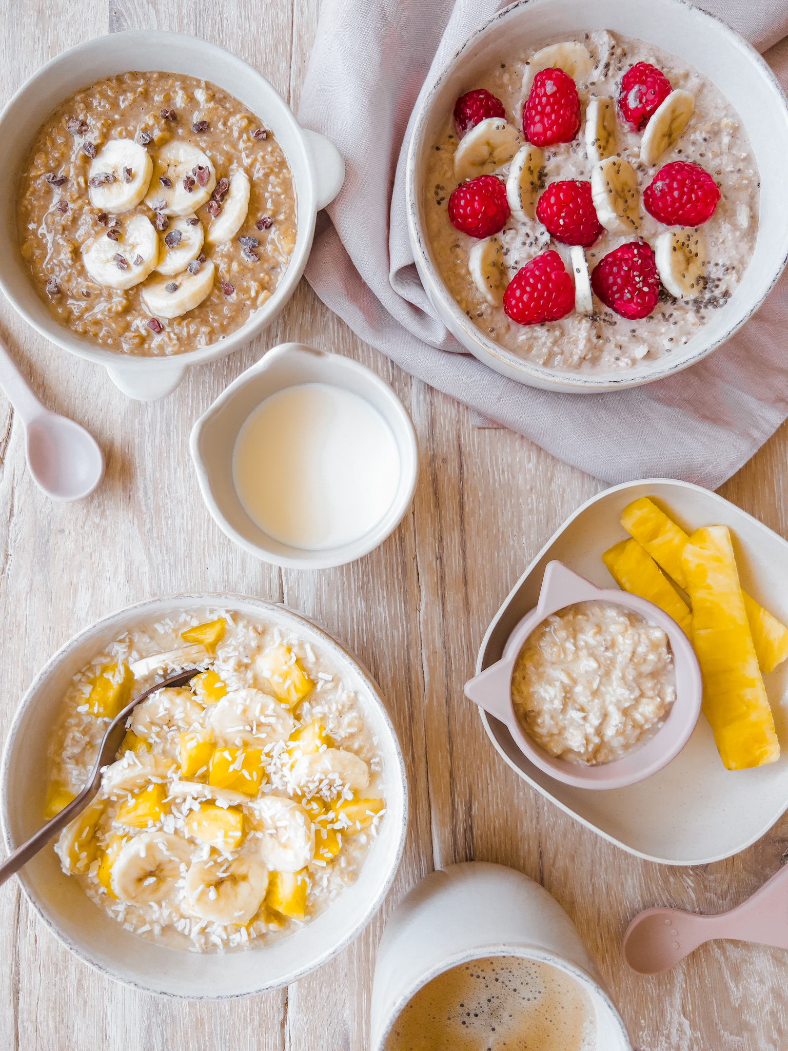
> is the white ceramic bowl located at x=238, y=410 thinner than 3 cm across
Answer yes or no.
No.
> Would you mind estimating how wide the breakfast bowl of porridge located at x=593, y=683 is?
Best guess: 7.4 cm.
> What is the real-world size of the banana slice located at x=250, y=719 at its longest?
It's 3.1 cm long.
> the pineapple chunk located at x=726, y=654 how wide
It measures about 2.1 cm.
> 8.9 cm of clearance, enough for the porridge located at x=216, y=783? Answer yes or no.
No.
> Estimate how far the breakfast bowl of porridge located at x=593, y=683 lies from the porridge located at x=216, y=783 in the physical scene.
Looks like 14.0 cm.
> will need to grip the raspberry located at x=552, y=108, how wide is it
That'd be about 1.9 cm.
